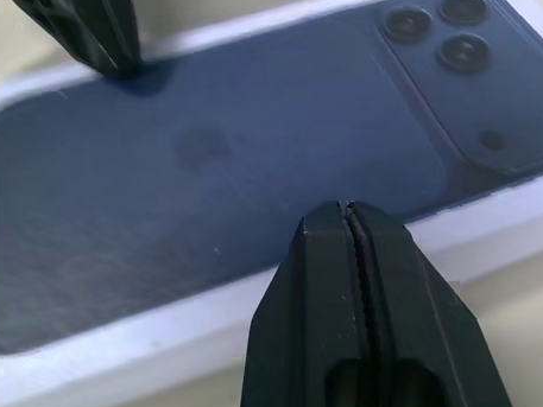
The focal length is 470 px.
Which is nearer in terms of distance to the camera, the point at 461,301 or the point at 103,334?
the point at 461,301

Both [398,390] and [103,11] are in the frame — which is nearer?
[398,390]

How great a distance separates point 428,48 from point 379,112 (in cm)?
2.8

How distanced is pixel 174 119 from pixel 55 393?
66 millimetres

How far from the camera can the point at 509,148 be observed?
0.107m

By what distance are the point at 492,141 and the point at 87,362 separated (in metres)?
0.100

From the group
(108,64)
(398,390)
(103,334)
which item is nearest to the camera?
(398,390)

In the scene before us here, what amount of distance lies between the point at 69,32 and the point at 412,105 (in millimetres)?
96

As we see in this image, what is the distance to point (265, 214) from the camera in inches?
4.08

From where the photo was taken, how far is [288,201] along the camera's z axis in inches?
4.13

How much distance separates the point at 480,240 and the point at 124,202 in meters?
0.080

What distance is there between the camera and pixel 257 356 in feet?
0.204

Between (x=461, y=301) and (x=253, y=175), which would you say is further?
(x=253, y=175)

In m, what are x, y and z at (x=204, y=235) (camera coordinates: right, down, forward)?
(-0.014, 0.007, 0.102)

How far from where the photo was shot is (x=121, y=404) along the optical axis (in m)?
0.111

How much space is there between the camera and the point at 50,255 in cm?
10.3

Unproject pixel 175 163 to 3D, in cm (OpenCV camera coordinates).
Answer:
(-2.3, -1.0, 11.3)

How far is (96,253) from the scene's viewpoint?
10.3 cm

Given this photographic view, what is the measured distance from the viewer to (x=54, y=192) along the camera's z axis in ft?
0.368

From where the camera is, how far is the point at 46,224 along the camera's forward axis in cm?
10.8

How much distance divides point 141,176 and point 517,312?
99 millimetres

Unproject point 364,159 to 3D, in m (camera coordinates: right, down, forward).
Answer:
(0.022, -0.010, 0.109)

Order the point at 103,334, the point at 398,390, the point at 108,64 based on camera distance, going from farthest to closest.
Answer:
the point at 108,64, the point at 103,334, the point at 398,390
